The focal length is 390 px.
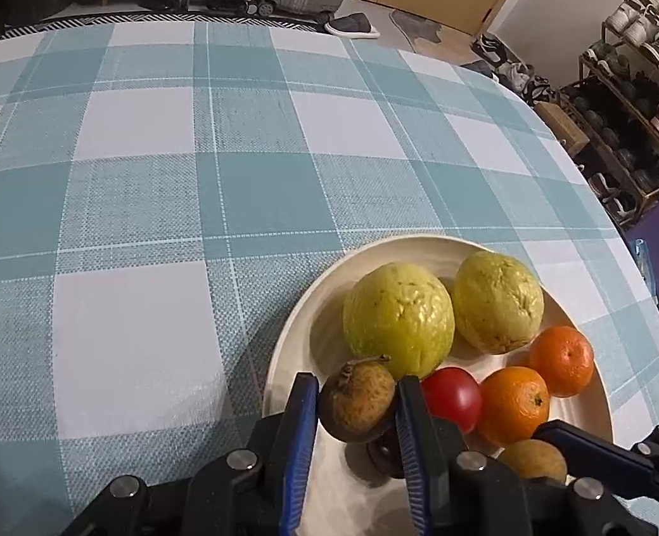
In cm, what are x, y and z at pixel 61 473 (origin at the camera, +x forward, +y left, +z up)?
(11.0, 10.7, -7.8)

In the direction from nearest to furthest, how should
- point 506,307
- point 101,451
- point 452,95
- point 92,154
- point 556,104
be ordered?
point 101,451 → point 506,307 → point 92,154 → point 452,95 → point 556,104

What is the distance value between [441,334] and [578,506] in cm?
9.3

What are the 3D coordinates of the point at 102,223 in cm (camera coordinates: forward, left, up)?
(17.3, 11.5, 2.3)

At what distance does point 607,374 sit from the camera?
22.9 centimetres

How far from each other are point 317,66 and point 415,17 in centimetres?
206.6

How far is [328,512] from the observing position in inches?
5.16

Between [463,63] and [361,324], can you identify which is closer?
[361,324]

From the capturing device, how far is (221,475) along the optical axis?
2.90 inches

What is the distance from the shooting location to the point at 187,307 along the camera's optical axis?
0.166 meters

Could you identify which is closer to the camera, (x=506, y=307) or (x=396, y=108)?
(x=506, y=307)

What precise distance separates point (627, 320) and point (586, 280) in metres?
0.063

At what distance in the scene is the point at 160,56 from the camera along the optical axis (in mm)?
259

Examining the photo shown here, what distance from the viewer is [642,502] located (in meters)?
0.176

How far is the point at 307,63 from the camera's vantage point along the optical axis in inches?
12.16

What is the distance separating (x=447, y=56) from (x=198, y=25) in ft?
5.536

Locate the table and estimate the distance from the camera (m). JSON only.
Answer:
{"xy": [113, 173], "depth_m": 0.190}

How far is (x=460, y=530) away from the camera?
0.204 feet
